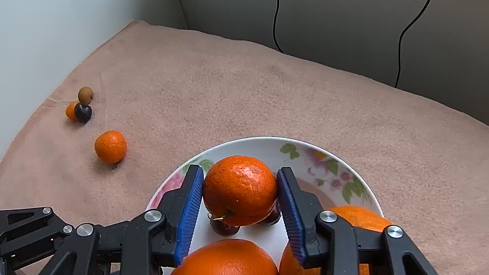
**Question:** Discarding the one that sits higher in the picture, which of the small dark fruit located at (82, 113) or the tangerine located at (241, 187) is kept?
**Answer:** The tangerine

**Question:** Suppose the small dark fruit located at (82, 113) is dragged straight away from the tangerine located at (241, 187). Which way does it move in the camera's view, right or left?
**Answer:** Left

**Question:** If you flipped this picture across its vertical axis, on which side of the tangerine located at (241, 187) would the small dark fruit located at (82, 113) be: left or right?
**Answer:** Right

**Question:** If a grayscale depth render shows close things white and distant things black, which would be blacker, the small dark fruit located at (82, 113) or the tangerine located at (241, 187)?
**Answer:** The small dark fruit

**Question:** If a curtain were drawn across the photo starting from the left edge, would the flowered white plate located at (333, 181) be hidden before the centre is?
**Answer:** No

